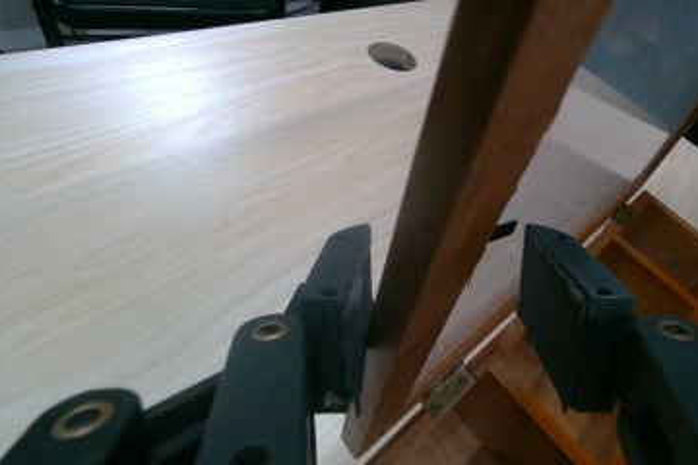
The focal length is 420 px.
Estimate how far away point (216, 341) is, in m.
0.20
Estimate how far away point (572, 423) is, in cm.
21.9
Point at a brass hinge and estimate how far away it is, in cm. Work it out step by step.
Location: (450, 390)
Endpoints: (428, 412), (468, 372)
Span in pixels = √((468 - 428)² + (412 - 372)²) = 57 px
Physical span ≈ 2.2 cm
Distance from the camera = focal length × physical span / span in pixels = 420 × 2.2 / 57 = 16.2 cm
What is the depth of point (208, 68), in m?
0.32
